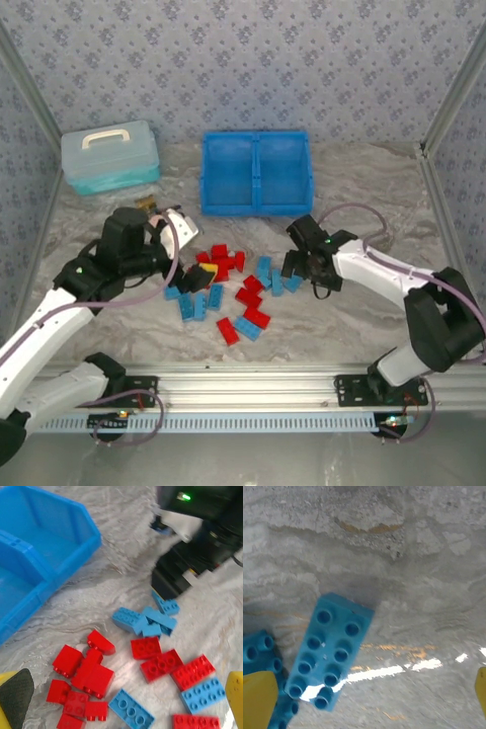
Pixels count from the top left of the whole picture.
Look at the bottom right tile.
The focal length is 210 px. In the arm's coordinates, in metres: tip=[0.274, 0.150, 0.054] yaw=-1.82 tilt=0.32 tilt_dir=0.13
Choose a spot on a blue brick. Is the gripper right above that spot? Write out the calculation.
Blue brick: at (330, 650)
Where the gripper would land: (383, 645)
Error right in the image ~ -0.029 m
Error up in the image ~ 0.004 m
Image right, in the arm's axes = (cos(yaw), sin(yaw)) = (cos(-1.82), sin(-1.82)) = (-0.247, -0.969)
Image up, in the arm's axes = (-sin(yaw), cos(yaw)) = (0.969, -0.247)
Move = error right * image right + error up * image up = -0.029 * (-0.247, -0.969) + 0.004 * (0.969, -0.247) = (0.011, 0.027) m
Goal = tip + move = (0.274, 0.150) + (0.011, 0.027) = (0.285, 0.177) m
Distance to move = sqrt(0.011**2 + 0.027**2) = 0.029 m
Lined up (within 0.02 m)? 0.029 >= 0.02, so no
